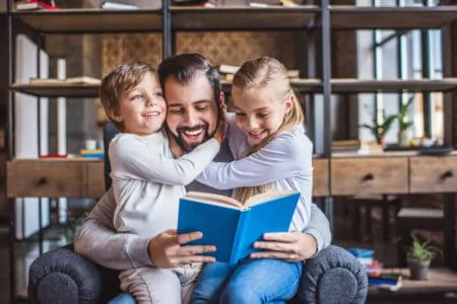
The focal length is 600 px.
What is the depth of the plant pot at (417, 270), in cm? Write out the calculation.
Edges: (407, 262), (430, 262)
True size ≈ 13.1 cm
Size in the image = 430 - 407 = 23 px
Depth = focal length × true size / size in the image = 600 × 13.1 / 23 = 341.7 cm
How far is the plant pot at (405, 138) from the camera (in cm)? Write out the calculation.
Edges: (404, 129), (404, 146)
True size ≈ 12.2 cm
Size in the image = 146 - 129 = 17 px
Depth = focal length × true size / size in the image = 600 × 12.2 / 17 = 430.6 cm
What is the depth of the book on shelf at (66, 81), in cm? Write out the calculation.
Edges: (29, 80), (101, 80)
True size ≈ 39.1 cm
Size in the image = 101 - 29 = 72 px
Depth = focal length × true size / size in the image = 600 × 39.1 / 72 = 325.8 cm
